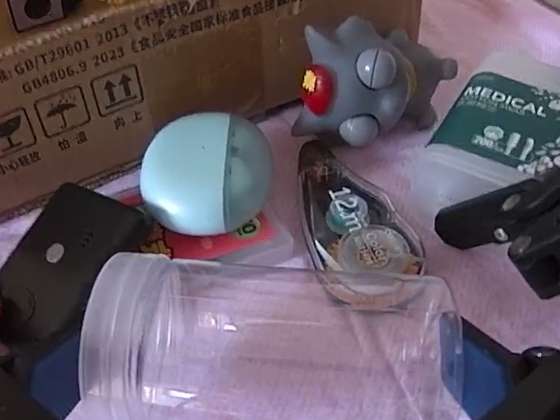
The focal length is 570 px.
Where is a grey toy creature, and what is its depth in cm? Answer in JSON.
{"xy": [364, 79], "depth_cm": 22.5}
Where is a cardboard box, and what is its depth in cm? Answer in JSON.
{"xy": [3, 114], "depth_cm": 20.1}
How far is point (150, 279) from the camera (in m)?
0.131
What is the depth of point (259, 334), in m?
0.125
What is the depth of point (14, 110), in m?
0.202
